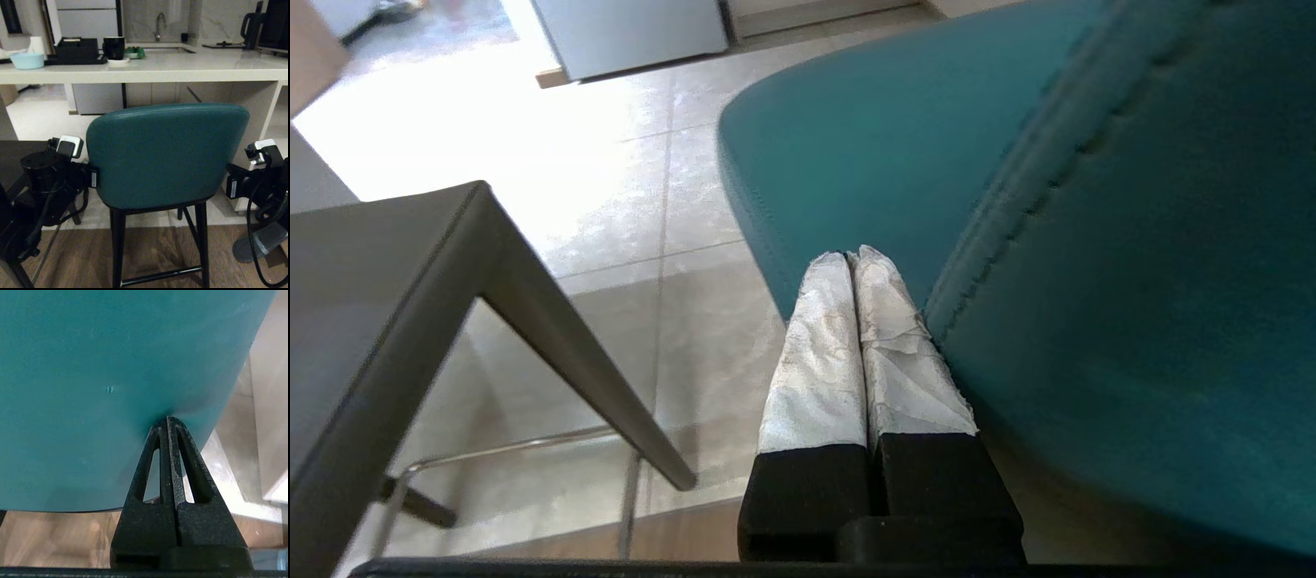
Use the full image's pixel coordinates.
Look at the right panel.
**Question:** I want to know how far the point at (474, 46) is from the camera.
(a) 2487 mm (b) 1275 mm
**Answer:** (a)

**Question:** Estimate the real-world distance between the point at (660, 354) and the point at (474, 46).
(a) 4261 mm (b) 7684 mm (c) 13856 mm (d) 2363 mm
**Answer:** (d)

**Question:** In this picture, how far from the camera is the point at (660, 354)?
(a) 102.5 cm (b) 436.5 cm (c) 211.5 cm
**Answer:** (a)

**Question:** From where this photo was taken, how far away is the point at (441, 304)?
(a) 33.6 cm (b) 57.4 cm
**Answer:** (a)

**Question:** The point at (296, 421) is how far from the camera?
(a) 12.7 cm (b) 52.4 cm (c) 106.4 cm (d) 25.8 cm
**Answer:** (d)

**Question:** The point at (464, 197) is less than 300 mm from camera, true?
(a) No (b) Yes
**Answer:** (a)

